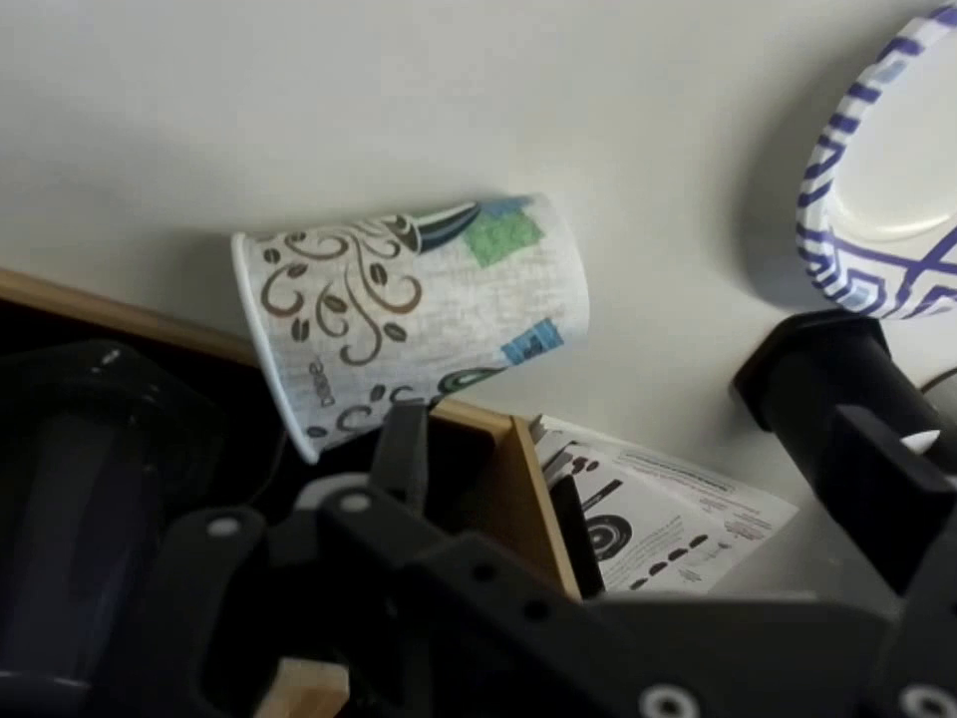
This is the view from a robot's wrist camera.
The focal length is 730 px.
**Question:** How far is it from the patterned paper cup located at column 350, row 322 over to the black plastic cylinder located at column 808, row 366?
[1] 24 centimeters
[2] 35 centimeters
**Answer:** [1]

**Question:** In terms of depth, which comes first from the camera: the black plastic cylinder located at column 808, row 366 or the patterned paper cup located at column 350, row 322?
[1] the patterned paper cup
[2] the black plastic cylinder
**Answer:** [1]

